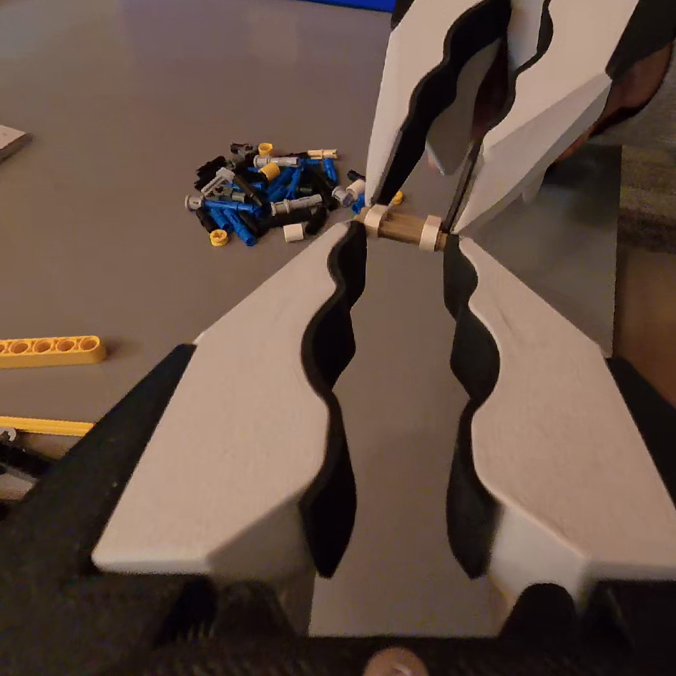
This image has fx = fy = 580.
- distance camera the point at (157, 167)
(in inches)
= 11.8
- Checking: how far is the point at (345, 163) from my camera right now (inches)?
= 11.6
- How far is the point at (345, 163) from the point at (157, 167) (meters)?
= 0.095
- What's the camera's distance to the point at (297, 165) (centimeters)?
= 28.1
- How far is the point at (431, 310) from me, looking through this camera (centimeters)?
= 23.2
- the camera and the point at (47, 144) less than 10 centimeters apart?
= no
